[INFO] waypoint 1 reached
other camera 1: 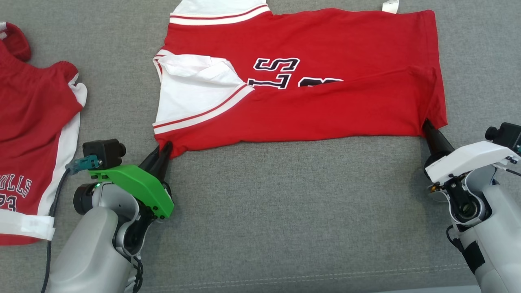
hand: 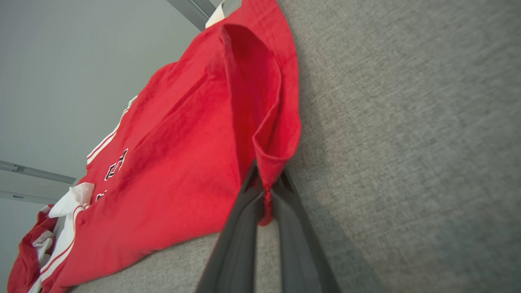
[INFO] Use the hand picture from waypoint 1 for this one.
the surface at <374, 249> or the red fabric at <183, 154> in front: The surface at <374, 249>.
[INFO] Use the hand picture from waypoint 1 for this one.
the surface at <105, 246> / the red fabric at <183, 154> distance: 4.7 in.
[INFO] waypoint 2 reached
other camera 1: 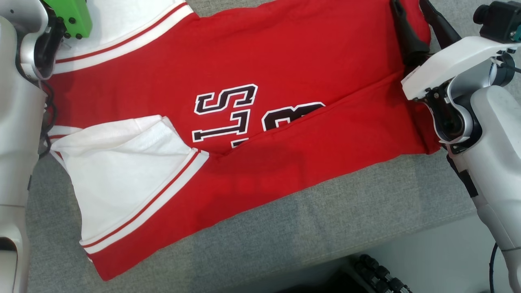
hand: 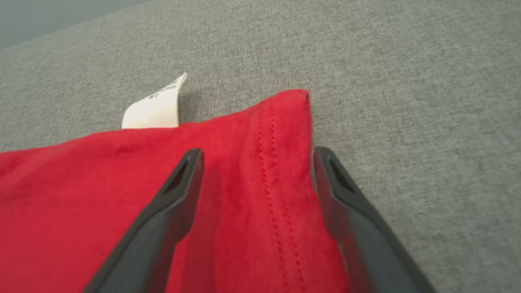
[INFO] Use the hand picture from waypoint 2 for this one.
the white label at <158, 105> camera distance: 5.0 in.
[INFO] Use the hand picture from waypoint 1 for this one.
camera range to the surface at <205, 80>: 6.4 in.
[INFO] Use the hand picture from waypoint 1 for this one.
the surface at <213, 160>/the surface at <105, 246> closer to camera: The surface at <213, 160>.
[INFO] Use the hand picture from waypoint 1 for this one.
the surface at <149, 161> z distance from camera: 7.0 in.
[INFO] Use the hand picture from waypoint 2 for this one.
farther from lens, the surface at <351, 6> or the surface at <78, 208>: The surface at <351, 6>.
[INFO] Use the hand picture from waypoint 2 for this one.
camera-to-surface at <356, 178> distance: 4.1 in.
